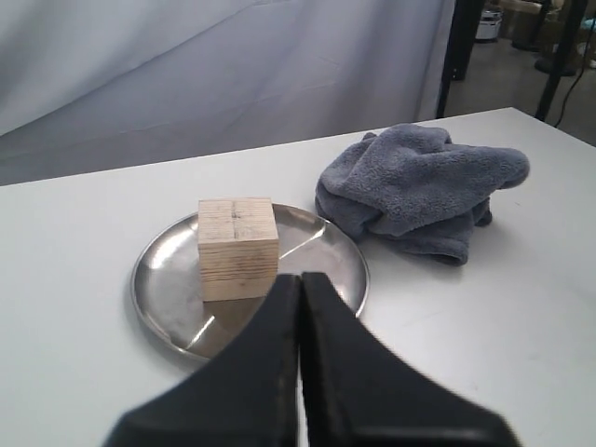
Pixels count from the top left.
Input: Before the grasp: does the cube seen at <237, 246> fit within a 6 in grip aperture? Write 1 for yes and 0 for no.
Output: 1
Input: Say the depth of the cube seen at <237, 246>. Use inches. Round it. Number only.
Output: 18
